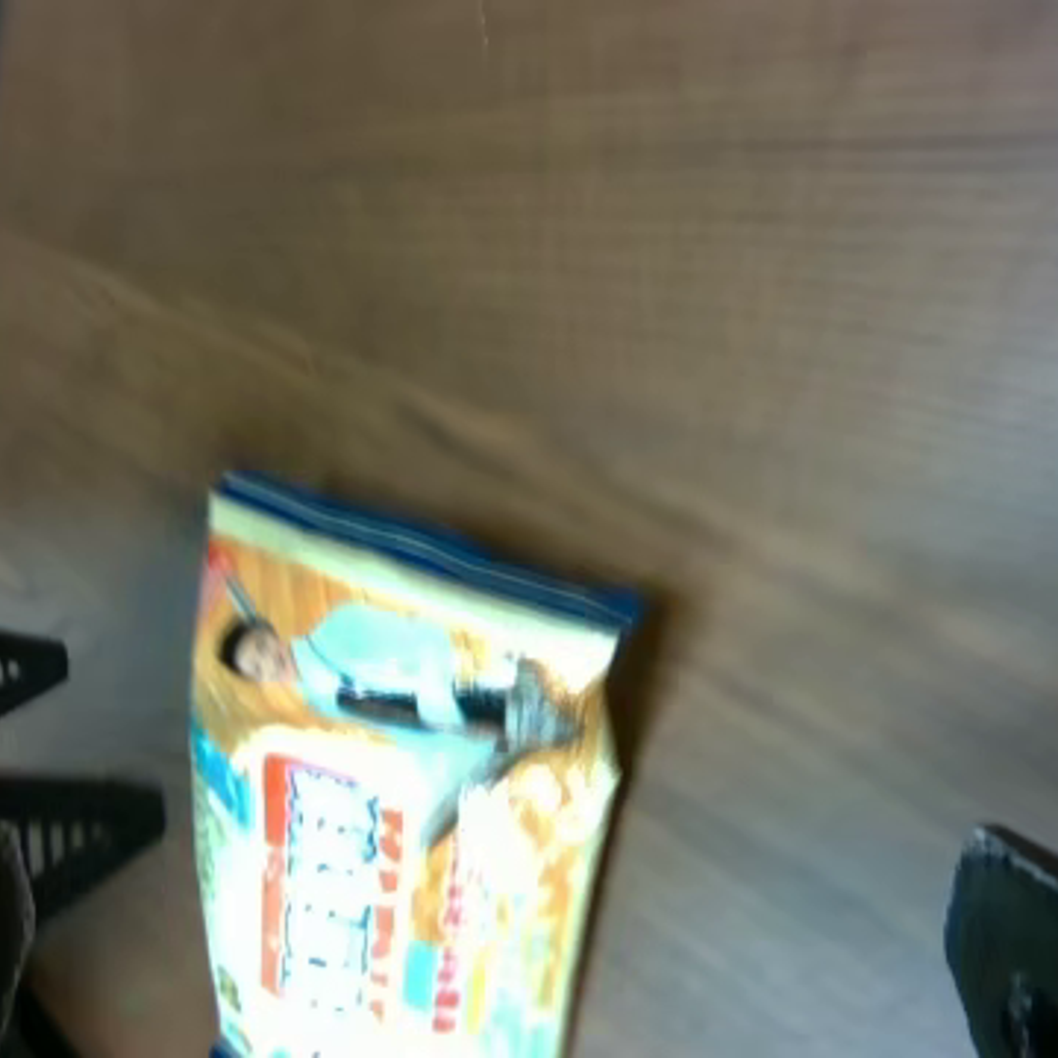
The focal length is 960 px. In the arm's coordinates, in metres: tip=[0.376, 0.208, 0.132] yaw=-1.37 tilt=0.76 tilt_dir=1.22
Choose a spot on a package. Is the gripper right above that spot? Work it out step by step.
Package: at (404, 747)
Spot straight below the gripper: (899, 658)
Gap right in the picture: about -0.113 m
Gap up in the picture: about -0.033 m
Picture right, in the arm's axes = (cos(yaw), sin(yaw)) = (cos(-1.37), sin(-1.37)) = (0.199, -0.980)
Picture up, in the arm's axes = (-sin(yaw), cos(yaw)) = (0.980, 0.199)
Move = gap right * picture right + gap up * picture up = -0.113 * (0.199, -0.980) + (-0.033) * (0.980, 0.199) = (-0.055, 0.104) m
New position = tip + move = (0.376, 0.208) + (-0.055, 0.104) = (0.321, 0.312) m
Distance to move = sqrt((-0.055)^2 + 0.104^2) = 0.118 m
Lined up (within 0.02 m)? 0.118 >= 0.02, so no
